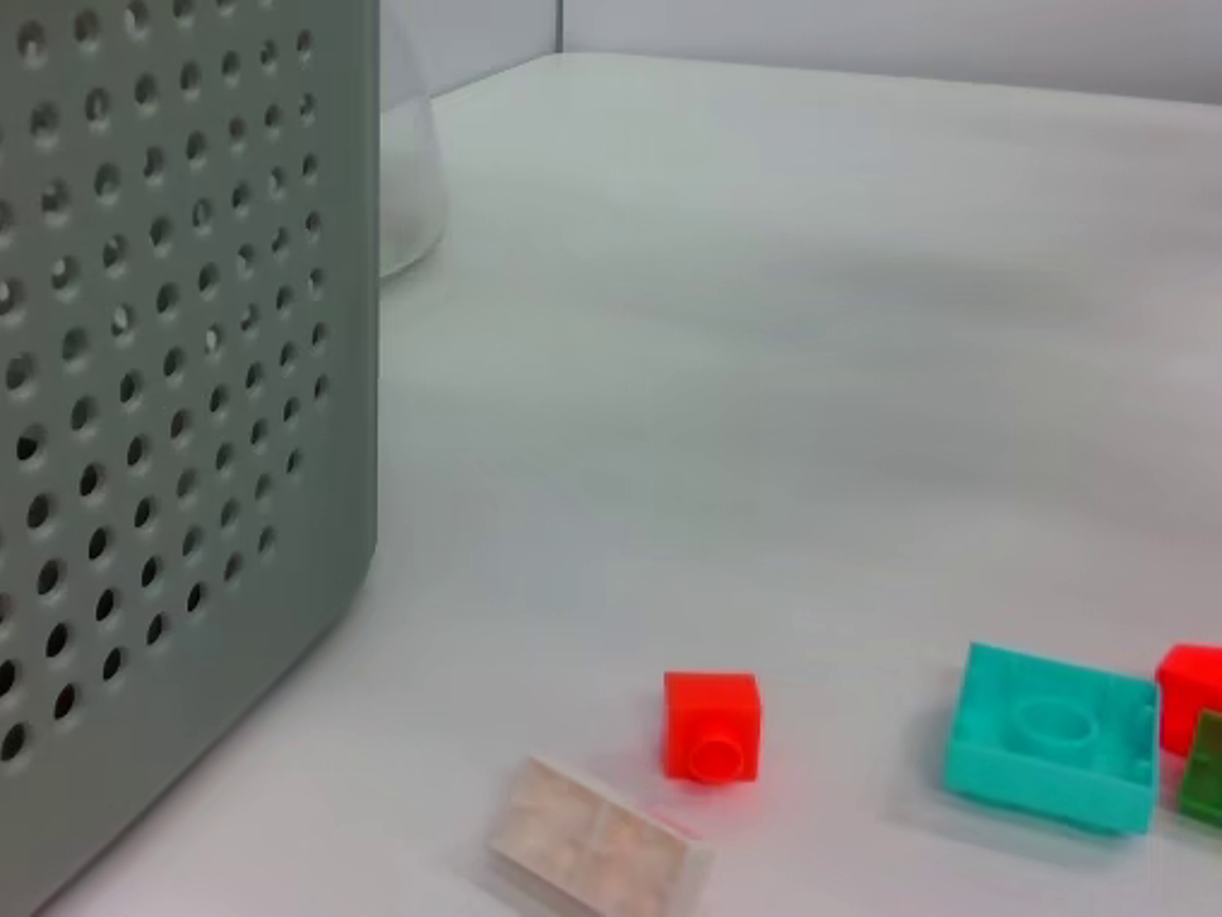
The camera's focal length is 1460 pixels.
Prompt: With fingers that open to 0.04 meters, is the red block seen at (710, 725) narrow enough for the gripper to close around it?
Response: yes

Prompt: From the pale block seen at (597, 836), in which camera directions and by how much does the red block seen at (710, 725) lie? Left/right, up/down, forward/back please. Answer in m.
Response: right: 0.022 meters, up: 0.011 meters and forward: 0.024 meters

